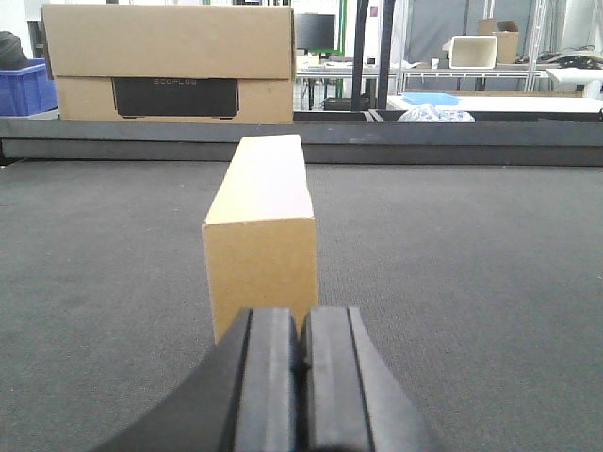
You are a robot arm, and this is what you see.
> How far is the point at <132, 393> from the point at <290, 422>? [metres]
0.286
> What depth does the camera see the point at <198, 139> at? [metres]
0.911
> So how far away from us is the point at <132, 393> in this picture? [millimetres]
325
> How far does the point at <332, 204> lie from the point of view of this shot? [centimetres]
69.8
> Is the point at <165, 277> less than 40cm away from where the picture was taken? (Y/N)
N
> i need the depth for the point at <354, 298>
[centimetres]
44.6
